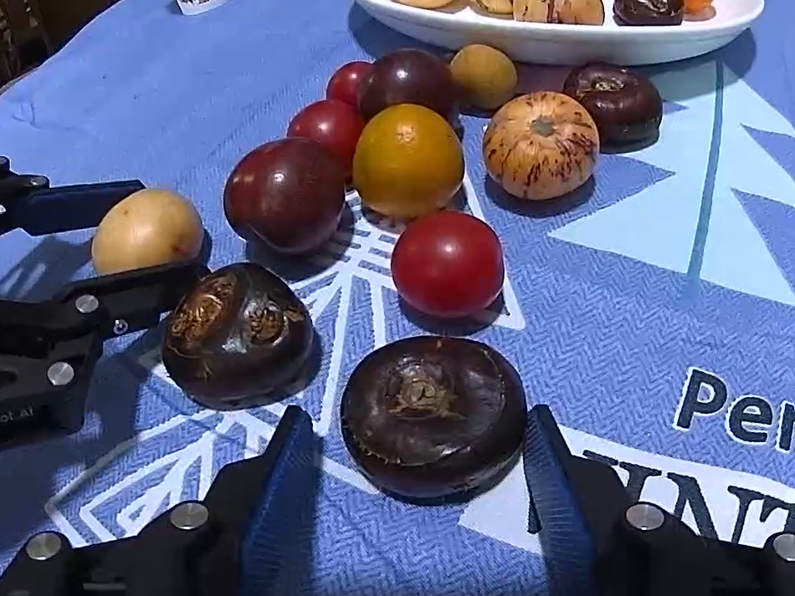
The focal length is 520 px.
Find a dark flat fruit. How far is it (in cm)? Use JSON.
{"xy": [434, 416], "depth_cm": 11.2}
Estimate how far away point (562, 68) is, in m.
0.21
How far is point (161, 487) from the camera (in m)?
0.12
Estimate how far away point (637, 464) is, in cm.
11.7
